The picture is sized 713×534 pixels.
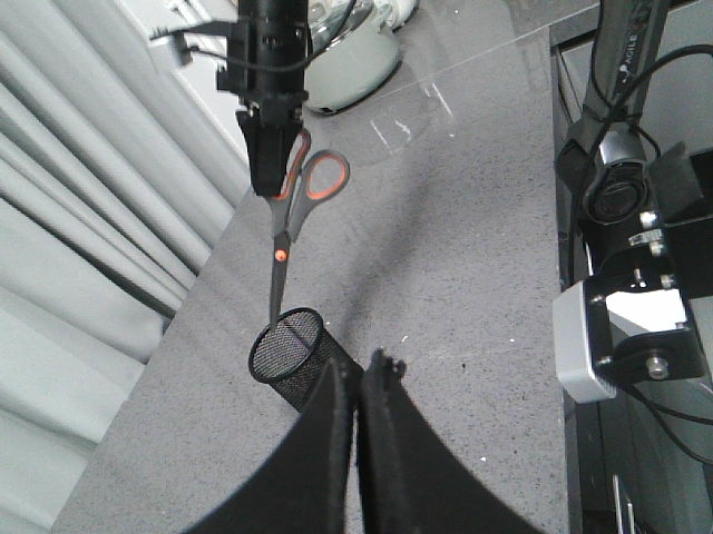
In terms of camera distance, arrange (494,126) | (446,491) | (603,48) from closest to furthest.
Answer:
1. (446,491)
2. (603,48)
3. (494,126)

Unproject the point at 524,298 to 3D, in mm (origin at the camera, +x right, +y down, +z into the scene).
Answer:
(171, 55, 564)

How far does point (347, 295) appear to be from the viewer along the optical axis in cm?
72.0

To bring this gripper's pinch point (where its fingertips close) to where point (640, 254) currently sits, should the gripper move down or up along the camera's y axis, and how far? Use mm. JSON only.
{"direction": "up", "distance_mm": 28}

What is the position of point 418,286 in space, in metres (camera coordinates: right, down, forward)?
(0.074, 0.050, 0.661)

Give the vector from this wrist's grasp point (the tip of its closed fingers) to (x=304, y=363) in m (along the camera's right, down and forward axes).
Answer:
(-0.048, 0.076, 0.390)

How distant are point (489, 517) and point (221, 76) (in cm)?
44.2

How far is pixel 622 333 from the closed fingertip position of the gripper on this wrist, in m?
0.239

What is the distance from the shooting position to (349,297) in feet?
2.348

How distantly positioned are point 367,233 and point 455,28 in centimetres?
64.5

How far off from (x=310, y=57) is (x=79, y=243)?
0.551 metres

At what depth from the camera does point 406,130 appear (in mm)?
972

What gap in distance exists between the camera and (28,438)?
68.8cm

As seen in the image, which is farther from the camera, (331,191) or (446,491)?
(331,191)

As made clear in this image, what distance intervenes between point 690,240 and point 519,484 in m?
0.228

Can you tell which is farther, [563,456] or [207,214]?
[207,214]

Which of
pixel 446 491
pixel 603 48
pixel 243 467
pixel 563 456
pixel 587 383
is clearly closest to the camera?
pixel 446 491

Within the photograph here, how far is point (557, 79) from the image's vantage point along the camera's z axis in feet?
2.856

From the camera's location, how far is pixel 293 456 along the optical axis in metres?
0.076

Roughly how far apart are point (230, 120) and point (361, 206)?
423mm

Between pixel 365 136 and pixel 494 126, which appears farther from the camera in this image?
pixel 365 136

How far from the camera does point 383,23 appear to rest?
1151 millimetres

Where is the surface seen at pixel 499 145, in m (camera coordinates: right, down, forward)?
(0.204, -0.143, 0.789)

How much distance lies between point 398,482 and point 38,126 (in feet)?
2.866

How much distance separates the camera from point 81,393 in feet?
2.462

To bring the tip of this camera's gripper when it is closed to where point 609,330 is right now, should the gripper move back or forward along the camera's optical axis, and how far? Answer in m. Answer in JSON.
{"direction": "forward", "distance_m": 0.188}

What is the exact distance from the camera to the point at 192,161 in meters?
1.041
